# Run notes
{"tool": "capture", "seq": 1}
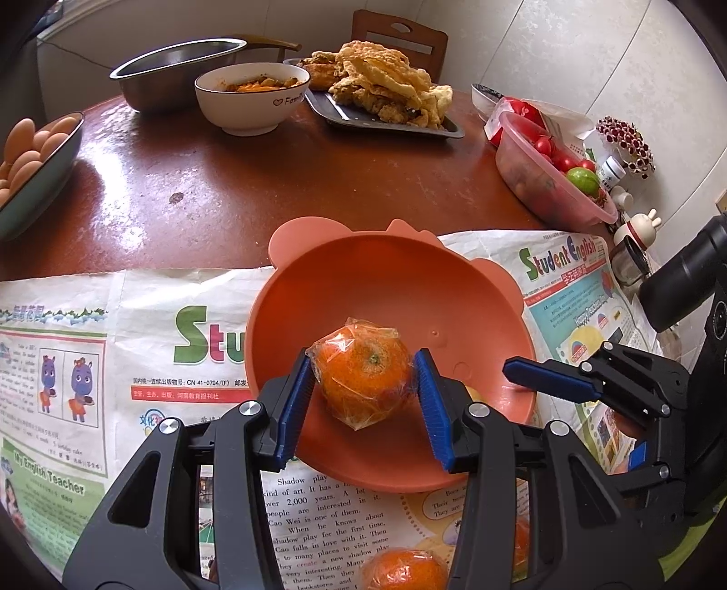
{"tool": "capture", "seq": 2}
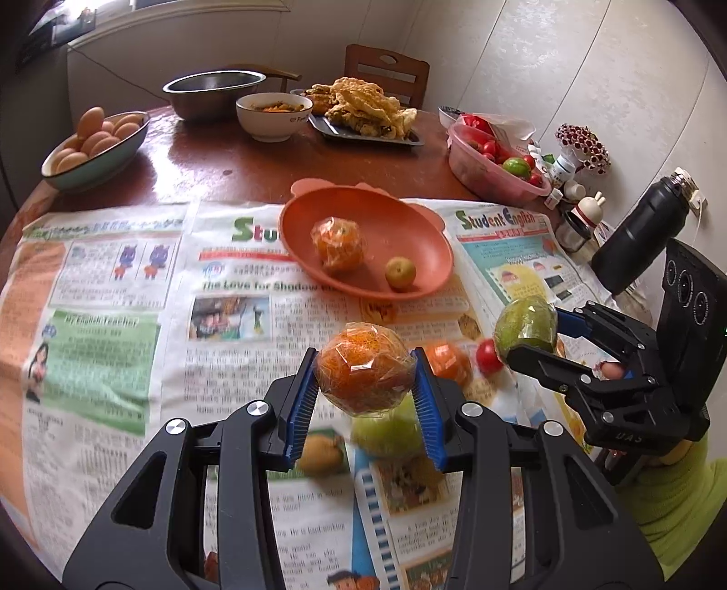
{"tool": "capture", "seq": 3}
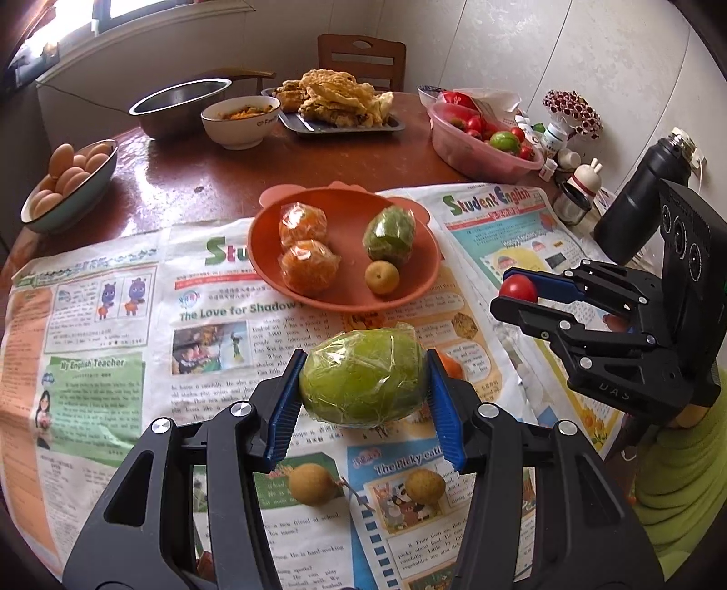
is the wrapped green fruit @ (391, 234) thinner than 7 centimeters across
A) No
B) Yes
B

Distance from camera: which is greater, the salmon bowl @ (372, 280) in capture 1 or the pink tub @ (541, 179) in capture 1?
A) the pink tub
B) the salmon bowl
A

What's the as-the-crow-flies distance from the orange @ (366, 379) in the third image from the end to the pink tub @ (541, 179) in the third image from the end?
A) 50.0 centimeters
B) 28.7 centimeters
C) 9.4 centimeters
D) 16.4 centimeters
B

